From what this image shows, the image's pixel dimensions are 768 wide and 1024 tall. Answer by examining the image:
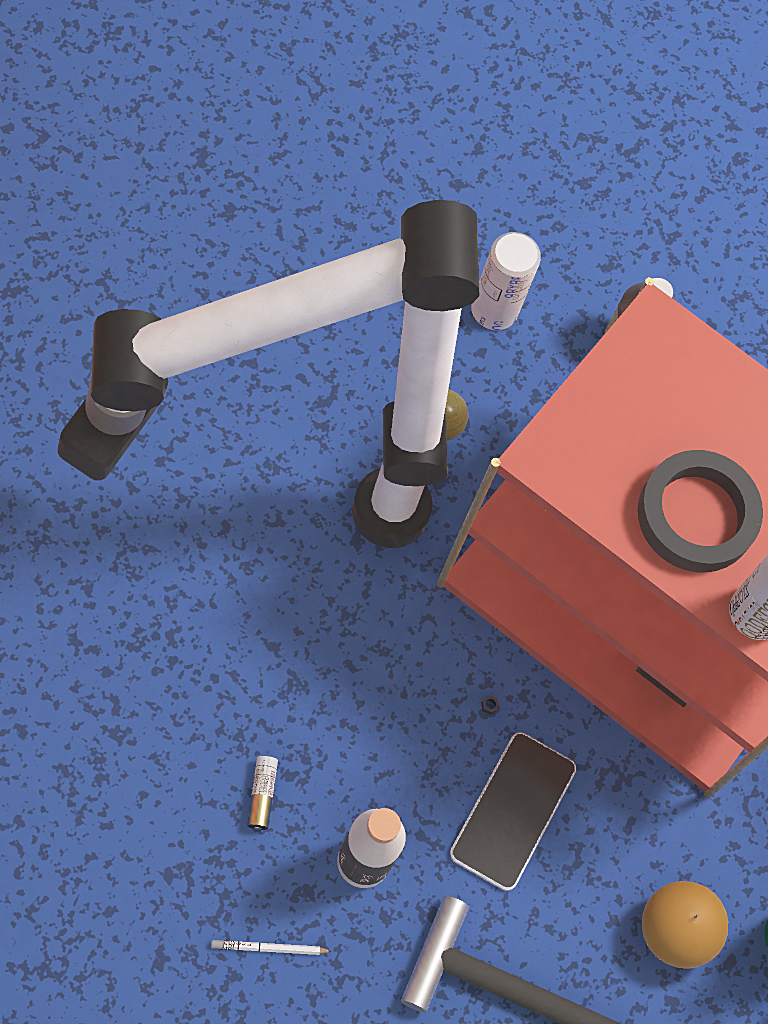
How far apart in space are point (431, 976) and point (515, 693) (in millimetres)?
309

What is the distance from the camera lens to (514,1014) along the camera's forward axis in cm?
201.9

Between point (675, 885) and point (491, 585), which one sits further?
point (491, 585)

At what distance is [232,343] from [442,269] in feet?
0.666

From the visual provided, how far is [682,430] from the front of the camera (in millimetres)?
1900

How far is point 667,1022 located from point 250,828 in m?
0.451

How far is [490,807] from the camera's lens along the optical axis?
6.832ft

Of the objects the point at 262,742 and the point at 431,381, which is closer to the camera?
the point at 431,381

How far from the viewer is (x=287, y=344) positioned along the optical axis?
2250 millimetres

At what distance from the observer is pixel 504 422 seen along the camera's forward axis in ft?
7.377

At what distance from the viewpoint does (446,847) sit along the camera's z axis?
81.51 inches

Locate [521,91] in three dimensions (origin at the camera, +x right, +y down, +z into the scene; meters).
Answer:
(0.159, -0.487, 2.405)

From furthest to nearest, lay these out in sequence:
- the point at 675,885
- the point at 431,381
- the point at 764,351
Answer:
the point at 764,351 → the point at 675,885 → the point at 431,381

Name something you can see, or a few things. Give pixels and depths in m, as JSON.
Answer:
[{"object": "bottle", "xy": [371, 847], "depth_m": 1.922}, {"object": "hammer", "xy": [482, 974], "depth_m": 2.003}]

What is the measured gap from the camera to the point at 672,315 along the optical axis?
1943 millimetres

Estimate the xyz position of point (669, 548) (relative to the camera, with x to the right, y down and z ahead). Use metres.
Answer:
(0.251, 0.032, 1.829)

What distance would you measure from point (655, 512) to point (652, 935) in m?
0.443

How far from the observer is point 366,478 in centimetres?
216.7
